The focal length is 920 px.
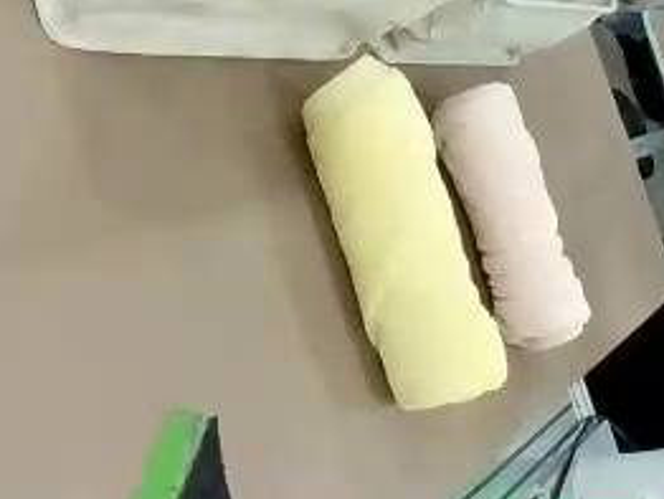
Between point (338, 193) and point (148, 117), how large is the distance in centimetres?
13.7

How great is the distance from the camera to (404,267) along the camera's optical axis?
22.05 inches

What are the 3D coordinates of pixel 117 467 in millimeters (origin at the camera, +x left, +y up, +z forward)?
(102, -102, 417)

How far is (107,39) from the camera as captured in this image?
18.59 inches

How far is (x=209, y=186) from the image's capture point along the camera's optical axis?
0.518 m

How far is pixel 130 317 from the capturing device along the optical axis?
0.449 meters

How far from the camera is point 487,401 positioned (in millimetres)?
691

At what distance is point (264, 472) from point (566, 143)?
2.003 feet

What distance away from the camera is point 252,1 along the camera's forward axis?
1.566 ft

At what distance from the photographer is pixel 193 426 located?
140 millimetres

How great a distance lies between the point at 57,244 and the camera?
0.424m

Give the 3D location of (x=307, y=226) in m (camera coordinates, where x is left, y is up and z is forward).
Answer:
(0.016, 0.014, 0.578)

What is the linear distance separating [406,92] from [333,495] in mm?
254

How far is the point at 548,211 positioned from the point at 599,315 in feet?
0.823

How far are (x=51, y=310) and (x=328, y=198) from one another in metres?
0.221

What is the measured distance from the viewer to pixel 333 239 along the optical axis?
1.960 feet

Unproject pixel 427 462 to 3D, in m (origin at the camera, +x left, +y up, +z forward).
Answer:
(-0.062, -0.144, 0.607)
